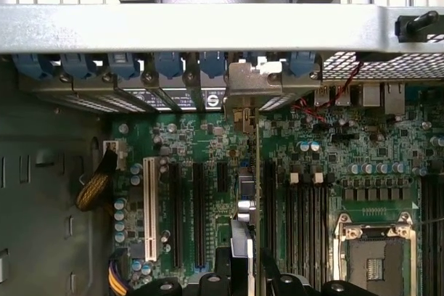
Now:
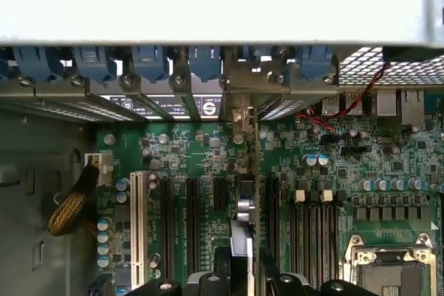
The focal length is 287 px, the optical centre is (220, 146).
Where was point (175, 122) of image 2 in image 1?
[182, 113]
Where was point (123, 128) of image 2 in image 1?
[135, 118]
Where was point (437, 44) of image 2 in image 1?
[390, 49]
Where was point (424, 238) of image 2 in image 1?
[405, 216]
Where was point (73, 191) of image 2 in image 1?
[97, 172]
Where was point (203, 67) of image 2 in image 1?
[210, 66]
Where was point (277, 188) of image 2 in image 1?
[274, 171]
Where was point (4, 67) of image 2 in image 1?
[50, 66]
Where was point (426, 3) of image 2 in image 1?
[381, 18]
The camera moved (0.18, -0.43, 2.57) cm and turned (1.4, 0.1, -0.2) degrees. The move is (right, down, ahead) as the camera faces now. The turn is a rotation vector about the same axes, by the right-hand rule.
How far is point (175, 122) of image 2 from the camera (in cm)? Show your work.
Match in image 1: (182, 113)
Lens distortion: small
Without the rotation = (182, 113) rotated by (-1.4, -0.1, 0.2) degrees = (182, 120)
Parallax in x = 182 − 175 = 7 px, too small to triangulate
Depth by eye ≈ 22.4 cm
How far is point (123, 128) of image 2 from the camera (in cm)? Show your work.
Match in image 1: (135, 118)
Lens distortion: small
Without the rotation = (135, 118) rotated by (-1.4, -0.1, 0.2) degrees = (135, 125)
Parallax in x = 135 − 123 = 12 px
Pixels from centre = 135 − 220 = -85 px
Depth = (focal length × move right − pixels from centre × move ahead) / parallax = (287 × 0.18 − (-85) × 2.57) / 12 = (51.66 − (-218.45)) / 12 = 270.11 / 12 = 22.5 cm
